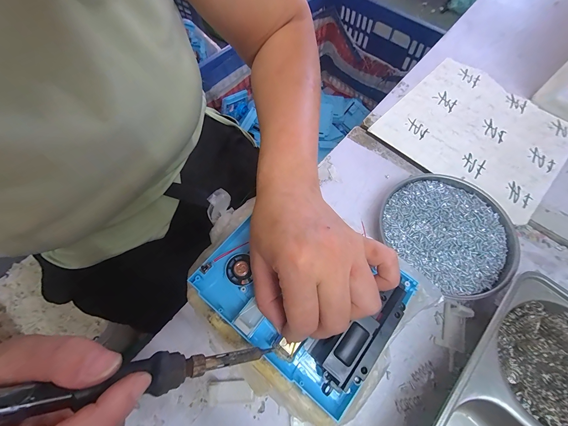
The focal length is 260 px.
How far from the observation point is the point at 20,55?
0.142 metres

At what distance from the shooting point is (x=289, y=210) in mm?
189

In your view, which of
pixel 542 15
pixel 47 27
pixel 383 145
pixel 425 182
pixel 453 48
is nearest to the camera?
pixel 47 27

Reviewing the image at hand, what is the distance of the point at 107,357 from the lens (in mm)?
134

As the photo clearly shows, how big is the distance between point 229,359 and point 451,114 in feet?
1.355

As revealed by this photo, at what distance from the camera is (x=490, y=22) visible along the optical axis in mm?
477

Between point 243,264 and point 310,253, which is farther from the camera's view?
point 243,264

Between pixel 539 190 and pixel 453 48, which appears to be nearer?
pixel 539 190

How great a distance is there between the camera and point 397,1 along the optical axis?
5.770 feet

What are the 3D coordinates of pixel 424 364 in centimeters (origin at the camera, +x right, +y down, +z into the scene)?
(13.2, 14.2, 24.0)

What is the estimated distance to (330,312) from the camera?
0.167 meters

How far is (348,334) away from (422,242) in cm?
14.5

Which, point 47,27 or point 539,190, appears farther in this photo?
point 539,190

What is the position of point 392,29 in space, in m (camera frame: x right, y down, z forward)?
(0.415, -0.699, 0.973)

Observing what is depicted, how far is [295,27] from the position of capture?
26.5cm

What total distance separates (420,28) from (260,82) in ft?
3.104

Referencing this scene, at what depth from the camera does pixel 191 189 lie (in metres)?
0.352

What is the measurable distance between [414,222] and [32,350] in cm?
31.9

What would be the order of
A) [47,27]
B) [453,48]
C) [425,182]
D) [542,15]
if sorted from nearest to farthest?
[47,27], [425,182], [453,48], [542,15]

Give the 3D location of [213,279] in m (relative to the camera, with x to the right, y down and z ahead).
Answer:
(-0.064, 0.061, 0.234)

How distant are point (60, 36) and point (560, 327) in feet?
1.392

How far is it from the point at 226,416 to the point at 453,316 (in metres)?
0.232

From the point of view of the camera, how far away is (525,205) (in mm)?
299
